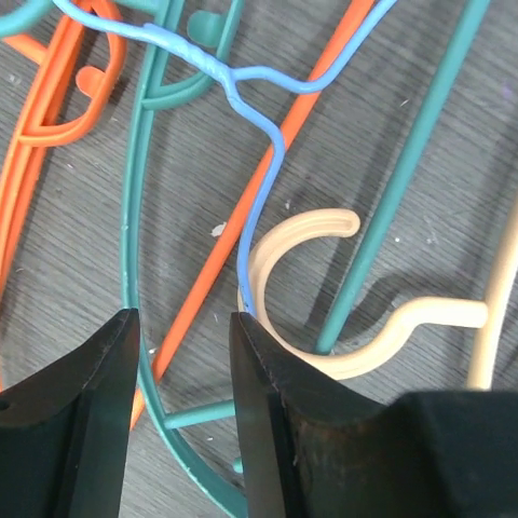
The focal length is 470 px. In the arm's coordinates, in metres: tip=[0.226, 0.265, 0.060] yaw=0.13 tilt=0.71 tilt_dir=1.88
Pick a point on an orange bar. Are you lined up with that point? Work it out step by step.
Orange bar: at (219, 257)
Spot straight below the gripper: (200, 288)
Error right in the picture ~ 0.008 m
Error up in the picture ~ 0.013 m
Picture right, in the arm's axes = (cos(yaw), sin(yaw)) = (cos(0.13), sin(0.13)) = (0.992, 0.130)
Picture up, in the arm's axes = (-sin(yaw), cos(yaw)) = (-0.130, 0.992)
Move = error right * picture right + error up * picture up = 0.008 * (0.992, 0.130) + 0.013 * (-0.130, 0.992) = (0.006, 0.014) m
Goal = tip + move = (0.226, 0.265) + (0.006, 0.014) = (0.232, 0.279) m
Distance to move = sqrt(0.006**2 + 0.014**2) = 0.015 m
Lined up (within 0.02 m)? 0.015 < 0.02, so yes
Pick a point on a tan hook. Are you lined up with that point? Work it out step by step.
Tan hook: at (350, 365)
Spot straight below the gripper: (200, 288)
Error right in the picture ~ 0.061 m
Error up in the picture ~ -0.029 m
Picture right, in the arm's axes = (cos(yaw), sin(yaw)) = (cos(0.13), sin(0.13)) = (0.992, 0.130)
Picture up, in the arm's axes = (-sin(yaw), cos(yaw)) = (-0.130, 0.992)
Move = error right * picture right + error up * picture up = 0.061 * (0.992, 0.130) + (-0.029) * (-0.130, 0.992) = (0.064, -0.021) m
Goal = tip + move = (0.226, 0.265) + (0.064, -0.021) = (0.290, 0.244) m
Distance to move = sqrt(0.064**2 + (-0.021)**2) = 0.067 m
Lined up (within 0.02 m)? 0.067 >= 0.02, so no
